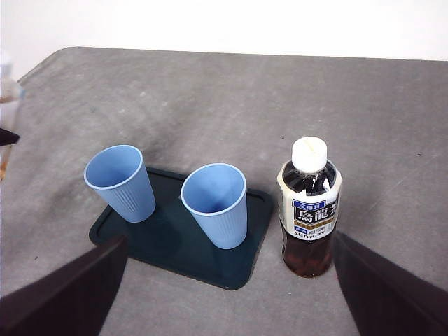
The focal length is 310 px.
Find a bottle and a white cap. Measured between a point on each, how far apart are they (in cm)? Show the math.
Bottle: at (309, 178), depth ≈ 28.9 cm
White cap: at (309, 148), depth ≈ 27.9 cm
Difference in the image plane ≈ 2.7 cm
Depth difference = 28.9 - 27.9 = 1.0 cm
Straight-line distance = √(difference in the image plane² + depth difference²) = √(2.7² + 1.0²) = 2.9 cm
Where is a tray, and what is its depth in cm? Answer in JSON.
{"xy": [169, 241], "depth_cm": 47.1}
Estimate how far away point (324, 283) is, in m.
0.40
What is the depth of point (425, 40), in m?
0.65
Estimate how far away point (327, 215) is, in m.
0.31
